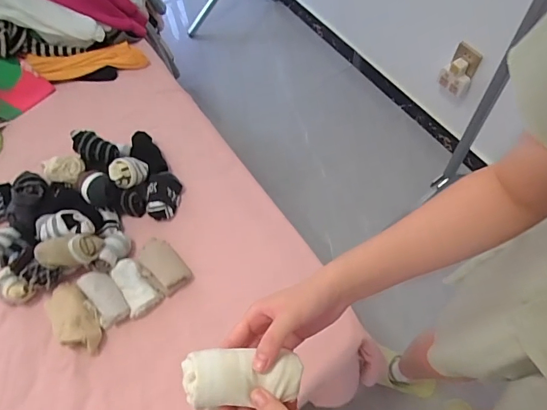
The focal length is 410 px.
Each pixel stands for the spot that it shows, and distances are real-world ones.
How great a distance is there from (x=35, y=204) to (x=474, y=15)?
143.4 cm

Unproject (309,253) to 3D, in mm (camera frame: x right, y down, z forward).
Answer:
(70, 95, 786)

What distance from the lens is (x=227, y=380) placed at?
1.065ft

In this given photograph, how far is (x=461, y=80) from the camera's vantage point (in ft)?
4.250

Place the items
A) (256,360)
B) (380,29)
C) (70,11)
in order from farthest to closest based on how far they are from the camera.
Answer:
(380,29) → (70,11) → (256,360)

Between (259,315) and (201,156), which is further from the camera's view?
(201,156)

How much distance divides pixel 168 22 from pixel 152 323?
82.60 inches

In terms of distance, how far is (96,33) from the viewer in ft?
3.362

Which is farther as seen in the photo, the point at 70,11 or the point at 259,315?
the point at 70,11

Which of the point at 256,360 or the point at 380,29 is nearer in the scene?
the point at 256,360

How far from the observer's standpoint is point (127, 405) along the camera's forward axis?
675 millimetres

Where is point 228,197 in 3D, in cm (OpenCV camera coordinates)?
(-9.6, -1.6, 86.1)

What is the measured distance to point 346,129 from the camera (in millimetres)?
1960

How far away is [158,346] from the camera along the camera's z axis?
2.292 feet

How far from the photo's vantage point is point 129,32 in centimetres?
109.4

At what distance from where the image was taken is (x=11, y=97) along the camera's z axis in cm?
99.1

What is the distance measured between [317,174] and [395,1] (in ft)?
2.966

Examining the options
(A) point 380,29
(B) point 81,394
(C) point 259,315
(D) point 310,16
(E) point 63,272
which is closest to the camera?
(C) point 259,315

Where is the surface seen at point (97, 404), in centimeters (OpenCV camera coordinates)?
(-29.6, 33.5, 68.0)

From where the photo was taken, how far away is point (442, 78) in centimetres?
133.8

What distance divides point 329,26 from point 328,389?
1.493 metres

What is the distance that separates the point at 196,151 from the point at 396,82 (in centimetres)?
97.7
